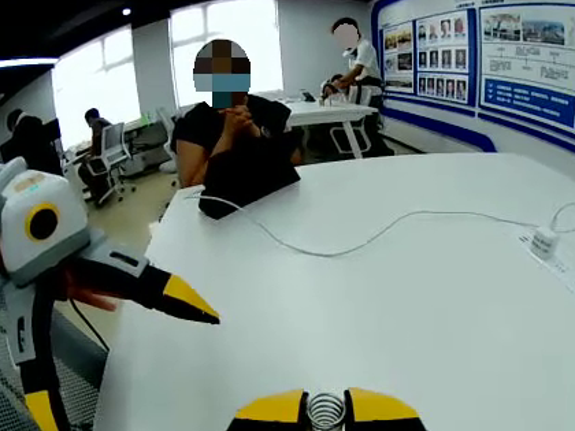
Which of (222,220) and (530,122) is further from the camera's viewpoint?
(530,122)

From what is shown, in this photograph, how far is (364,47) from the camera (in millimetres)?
2270

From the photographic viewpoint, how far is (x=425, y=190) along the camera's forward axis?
533 mm

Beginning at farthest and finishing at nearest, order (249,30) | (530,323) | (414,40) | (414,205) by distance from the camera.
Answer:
(249,30), (414,40), (414,205), (530,323)

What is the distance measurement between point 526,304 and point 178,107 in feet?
15.868

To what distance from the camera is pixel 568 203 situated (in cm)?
41.6

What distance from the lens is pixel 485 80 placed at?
6.625 ft

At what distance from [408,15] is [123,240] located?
164.29 inches

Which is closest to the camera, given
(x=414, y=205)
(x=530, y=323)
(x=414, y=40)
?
(x=530, y=323)

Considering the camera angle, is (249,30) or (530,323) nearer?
(530,323)

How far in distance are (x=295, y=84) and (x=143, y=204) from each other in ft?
9.418

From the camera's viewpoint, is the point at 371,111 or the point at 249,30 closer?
the point at 371,111

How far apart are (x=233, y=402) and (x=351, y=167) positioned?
613mm

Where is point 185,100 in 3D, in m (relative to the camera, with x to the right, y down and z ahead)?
(-1.664, -1.866, 4.185)

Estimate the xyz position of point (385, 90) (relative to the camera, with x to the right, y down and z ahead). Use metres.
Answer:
(1.456, -2.015, 4.074)

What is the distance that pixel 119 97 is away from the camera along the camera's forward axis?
393.4 cm

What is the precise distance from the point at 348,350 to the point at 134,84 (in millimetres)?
5057

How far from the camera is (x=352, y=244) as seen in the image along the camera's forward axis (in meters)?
0.391

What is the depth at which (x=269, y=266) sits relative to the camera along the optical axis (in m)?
0.370

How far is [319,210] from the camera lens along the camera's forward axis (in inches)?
19.74

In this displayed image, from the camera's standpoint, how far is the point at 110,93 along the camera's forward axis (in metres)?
3.867

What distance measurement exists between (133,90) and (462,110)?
4.655m

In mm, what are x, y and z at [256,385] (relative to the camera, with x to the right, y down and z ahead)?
(-30, 141, 212)
